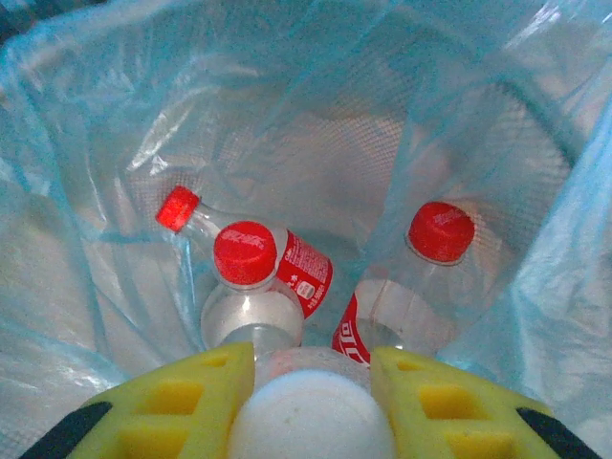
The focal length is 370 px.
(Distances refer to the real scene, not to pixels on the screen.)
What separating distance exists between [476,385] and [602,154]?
6.9 cm

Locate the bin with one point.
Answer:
[97, 191]

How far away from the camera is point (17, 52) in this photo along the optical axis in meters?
0.16

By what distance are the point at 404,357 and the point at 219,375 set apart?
0.04 metres

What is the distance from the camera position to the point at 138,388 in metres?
0.07

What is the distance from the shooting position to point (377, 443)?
61mm

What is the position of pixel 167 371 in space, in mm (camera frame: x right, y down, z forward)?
(-28, 29, 74)

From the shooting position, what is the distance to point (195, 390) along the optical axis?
0.07 meters

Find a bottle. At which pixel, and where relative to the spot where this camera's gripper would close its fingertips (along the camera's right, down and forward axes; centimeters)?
[311, 425], offset (0.0, -0.1, -3.1)

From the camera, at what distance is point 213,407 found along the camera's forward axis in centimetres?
6.2

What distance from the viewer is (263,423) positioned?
63mm

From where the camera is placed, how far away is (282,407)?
63mm

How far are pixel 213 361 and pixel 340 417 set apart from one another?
0.03 m

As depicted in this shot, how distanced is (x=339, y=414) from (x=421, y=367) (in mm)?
23

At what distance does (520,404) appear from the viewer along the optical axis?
6.2cm

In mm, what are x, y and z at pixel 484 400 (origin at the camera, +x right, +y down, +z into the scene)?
(31, 30, 64)
